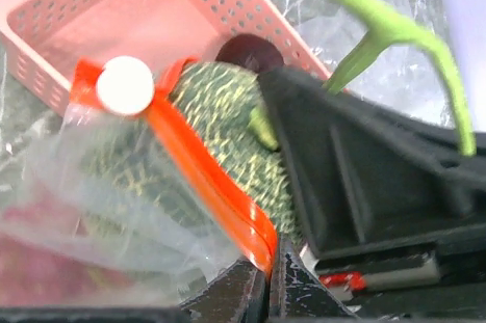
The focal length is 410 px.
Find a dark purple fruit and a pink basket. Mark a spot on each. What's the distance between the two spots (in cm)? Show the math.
Dark purple fruit: at (248, 52), depth: about 39.9 cm
Pink basket: at (160, 1), depth: about 41.9 cm
Offset across the image: about 11.1 cm
Depth offset = 41.9 - 39.9 = 2.0 cm
Total distance = sqrt(offset across the image^2 + depth offset^2) = sqrt(11.1^2 + 2.0^2) = 11.3 cm
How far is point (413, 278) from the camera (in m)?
0.151
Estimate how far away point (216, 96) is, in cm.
16.9
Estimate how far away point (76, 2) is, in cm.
33.9
